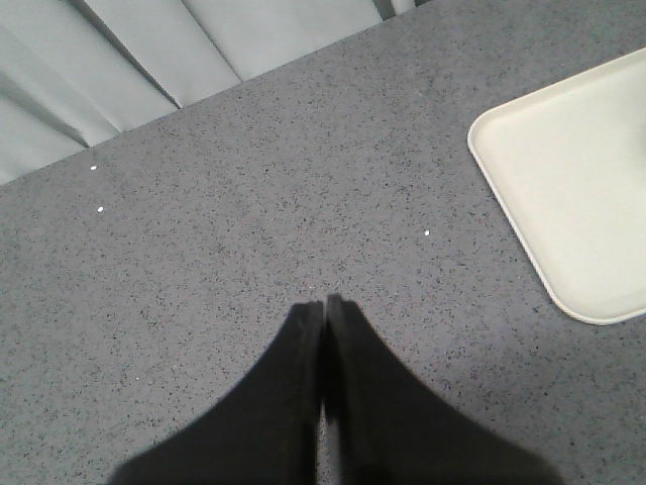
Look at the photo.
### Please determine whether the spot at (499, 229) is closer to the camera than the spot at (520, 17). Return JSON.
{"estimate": true}

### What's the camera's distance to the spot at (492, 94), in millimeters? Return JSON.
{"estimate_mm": 491}

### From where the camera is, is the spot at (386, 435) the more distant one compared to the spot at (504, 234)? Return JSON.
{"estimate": false}

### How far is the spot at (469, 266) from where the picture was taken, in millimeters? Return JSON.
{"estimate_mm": 409}

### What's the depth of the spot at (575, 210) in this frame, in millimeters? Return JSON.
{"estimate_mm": 402}

